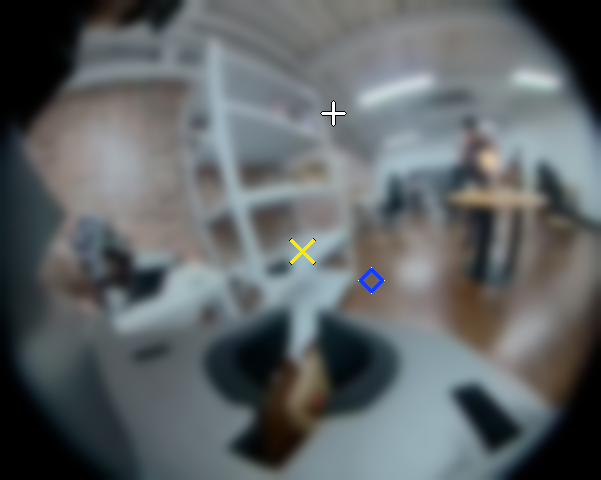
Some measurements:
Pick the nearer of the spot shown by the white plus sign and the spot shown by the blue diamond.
The spot shown by the blue diamond.
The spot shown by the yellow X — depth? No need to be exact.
99cm.
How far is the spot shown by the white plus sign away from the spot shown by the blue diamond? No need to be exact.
311cm.
